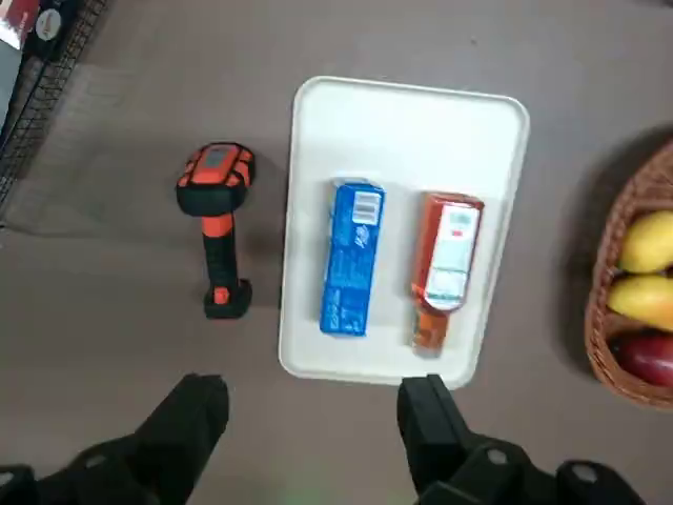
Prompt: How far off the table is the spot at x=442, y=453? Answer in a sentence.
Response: It's 40.5 centimeters up.

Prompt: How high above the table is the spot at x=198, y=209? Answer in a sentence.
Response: It's 9.8 centimeters up.

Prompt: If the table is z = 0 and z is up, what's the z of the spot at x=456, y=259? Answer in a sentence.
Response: Its height is 6.1 centimeters.

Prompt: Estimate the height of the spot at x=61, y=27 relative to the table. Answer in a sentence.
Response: It's 2.7 centimeters up.

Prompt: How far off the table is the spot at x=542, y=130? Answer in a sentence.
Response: Its height is 0.0 centimeters.

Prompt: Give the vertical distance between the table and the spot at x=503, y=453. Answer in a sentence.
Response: Its height is 41.2 centimeters.

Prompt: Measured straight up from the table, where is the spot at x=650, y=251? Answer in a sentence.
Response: Its height is 5.9 centimeters.

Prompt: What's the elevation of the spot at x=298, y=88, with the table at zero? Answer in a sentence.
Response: Its height is 0.0 centimeters.

